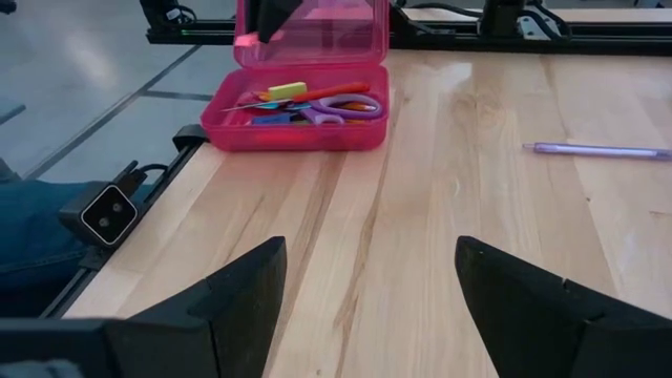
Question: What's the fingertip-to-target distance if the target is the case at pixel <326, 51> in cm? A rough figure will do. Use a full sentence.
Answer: Measured from the fingertips, the case at pixel <326, 51> is 44 centimetres away.

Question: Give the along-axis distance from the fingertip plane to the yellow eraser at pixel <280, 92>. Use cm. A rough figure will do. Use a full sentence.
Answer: Along the gripper's pointing direction, the yellow eraser at pixel <280, 92> lies ahead of the fingertips by 36 centimetres.

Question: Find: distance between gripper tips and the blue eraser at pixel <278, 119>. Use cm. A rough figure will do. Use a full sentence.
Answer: Distance from the claw tips to the blue eraser at pixel <278, 119> is estimated at 33 centimetres.

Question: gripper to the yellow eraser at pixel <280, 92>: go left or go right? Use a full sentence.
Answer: With the gripper as reference, the yellow eraser at pixel <280, 92> sits to the left.

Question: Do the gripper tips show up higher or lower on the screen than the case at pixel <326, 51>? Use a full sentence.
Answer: The gripper tips are lower in the image.

